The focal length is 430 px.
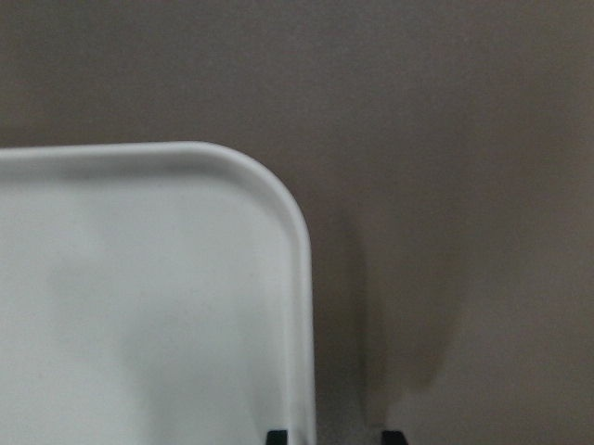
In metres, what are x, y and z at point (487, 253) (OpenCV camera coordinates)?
(0.064, 0.011, 0.146)

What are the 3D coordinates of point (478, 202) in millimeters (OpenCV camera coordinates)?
(60, -6, 142)

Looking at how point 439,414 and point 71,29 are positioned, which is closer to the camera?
point 71,29

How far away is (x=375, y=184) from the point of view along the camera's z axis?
0.462 ft

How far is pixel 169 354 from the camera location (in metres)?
0.144

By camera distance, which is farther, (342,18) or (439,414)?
(439,414)

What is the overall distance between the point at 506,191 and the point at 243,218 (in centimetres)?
8.7

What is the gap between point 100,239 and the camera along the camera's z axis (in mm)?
137

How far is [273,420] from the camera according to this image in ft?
0.488

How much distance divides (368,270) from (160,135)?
3.21 inches

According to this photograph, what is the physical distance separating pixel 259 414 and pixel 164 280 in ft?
0.187

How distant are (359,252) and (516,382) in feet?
0.251

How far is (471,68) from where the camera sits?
5.28 inches

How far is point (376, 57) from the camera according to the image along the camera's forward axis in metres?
0.133

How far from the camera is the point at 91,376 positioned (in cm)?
14.4

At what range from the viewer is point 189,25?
13.0cm

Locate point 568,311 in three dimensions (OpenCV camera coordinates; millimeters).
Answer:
(95, 32, 151)

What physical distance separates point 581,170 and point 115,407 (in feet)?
0.572

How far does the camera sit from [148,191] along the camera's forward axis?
136mm

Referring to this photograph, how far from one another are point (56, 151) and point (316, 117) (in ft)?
0.273
